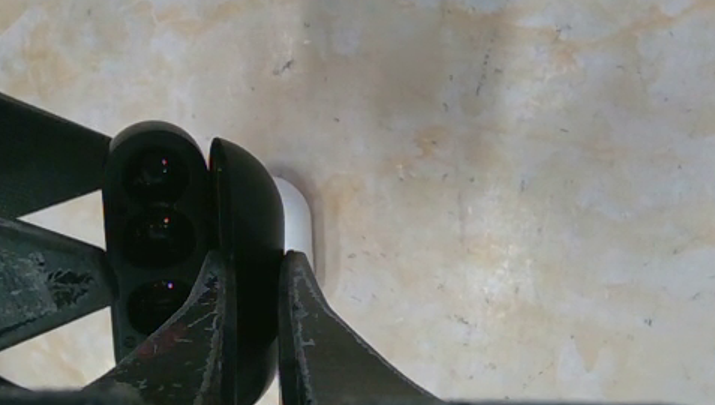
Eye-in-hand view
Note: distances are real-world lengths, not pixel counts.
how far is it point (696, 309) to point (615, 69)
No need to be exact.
~4 inches
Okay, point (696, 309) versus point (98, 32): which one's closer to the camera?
point (696, 309)
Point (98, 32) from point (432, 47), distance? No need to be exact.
~7 inches
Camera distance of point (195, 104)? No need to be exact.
~12 inches
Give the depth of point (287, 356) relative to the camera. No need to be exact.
~3 inches
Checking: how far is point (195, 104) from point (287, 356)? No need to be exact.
~10 inches
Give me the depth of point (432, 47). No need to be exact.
~10 inches
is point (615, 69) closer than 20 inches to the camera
yep
